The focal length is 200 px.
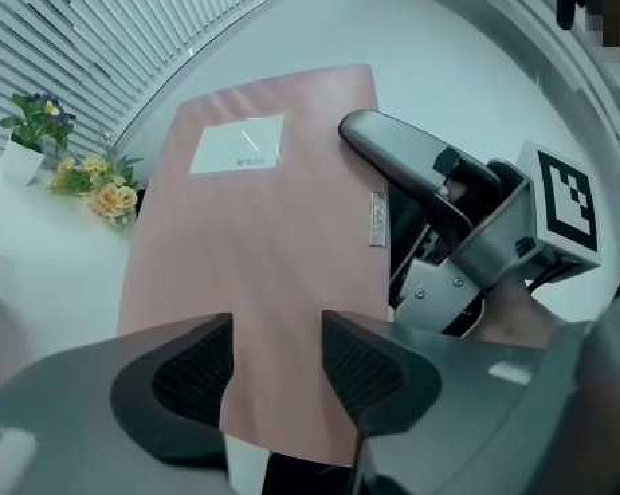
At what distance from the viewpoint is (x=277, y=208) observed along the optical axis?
11.9 cm

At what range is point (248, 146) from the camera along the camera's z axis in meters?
0.124

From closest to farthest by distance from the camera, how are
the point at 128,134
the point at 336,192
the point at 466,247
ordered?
the point at 466,247 → the point at 336,192 → the point at 128,134

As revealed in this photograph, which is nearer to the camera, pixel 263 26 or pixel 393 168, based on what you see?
pixel 393 168

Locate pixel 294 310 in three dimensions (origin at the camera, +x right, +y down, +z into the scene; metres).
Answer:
(-0.008, 0.036, 0.113)

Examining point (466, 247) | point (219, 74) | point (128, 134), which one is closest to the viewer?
point (466, 247)

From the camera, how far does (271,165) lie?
0.121 m

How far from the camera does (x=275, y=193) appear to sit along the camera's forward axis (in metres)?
0.120

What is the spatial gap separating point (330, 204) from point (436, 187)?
0.058 meters

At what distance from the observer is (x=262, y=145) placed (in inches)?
4.86

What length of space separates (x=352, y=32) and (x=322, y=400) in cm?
91.3

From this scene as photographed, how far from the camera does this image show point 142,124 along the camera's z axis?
32.5 cm

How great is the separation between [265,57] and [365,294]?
2.362 feet

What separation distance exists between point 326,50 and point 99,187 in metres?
0.732

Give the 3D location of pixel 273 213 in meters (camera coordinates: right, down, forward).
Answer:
(-0.022, -0.020, 0.119)

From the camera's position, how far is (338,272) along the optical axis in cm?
11.3

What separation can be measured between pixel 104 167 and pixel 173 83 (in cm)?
26.2

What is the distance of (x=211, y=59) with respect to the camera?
13.31 inches

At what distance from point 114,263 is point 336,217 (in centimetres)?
36.1

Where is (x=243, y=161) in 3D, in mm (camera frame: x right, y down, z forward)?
(-45, -58, 124)

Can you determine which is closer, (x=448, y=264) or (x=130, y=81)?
(x=448, y=264)

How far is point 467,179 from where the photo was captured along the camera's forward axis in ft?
0.309
